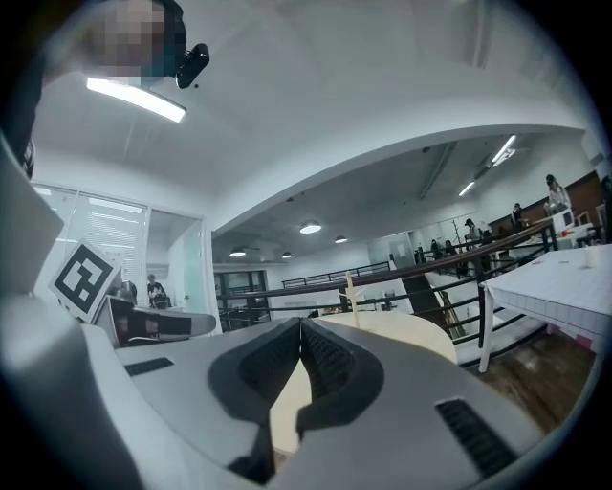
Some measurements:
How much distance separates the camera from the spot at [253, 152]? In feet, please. 7.0 ft or so.
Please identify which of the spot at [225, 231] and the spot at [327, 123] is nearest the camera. The spot at [327, 123], it seems.
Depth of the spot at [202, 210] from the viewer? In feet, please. It's 7.4 ft away.
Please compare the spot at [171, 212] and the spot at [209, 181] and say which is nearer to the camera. The spot at [171, 212] is closer.
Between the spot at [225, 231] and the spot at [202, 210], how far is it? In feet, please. Somewhere around 1.9 ft.
